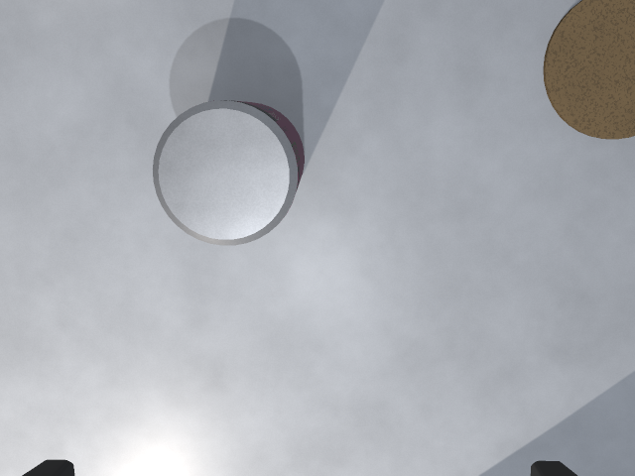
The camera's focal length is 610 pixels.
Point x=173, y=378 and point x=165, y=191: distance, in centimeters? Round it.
19 cm
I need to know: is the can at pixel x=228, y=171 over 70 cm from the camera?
no
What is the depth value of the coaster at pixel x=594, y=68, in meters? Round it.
0.40 m
